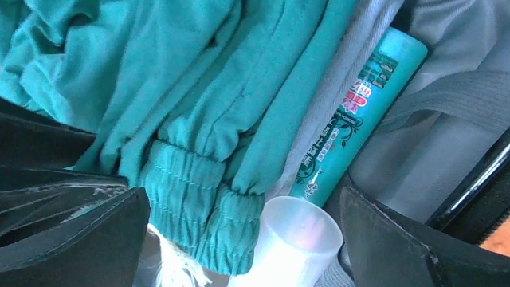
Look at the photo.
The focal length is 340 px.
Question: Which word wrongly describes where the pale bottle at [276, 268] is relative to the teal tube at [356, 116], right or left?
Answer: right

Question: Is it untrue that the teal tube at [356, 116] is not left of the pale bottle at [276, 268]?
Answer: no

Question: If y counts upward from the bottom of the image, does max(y of the teal tube at [356, 116], y of the pale bottle at [276, 268]) equal the y of the teal tube at [356, 116]?
Answer: yes

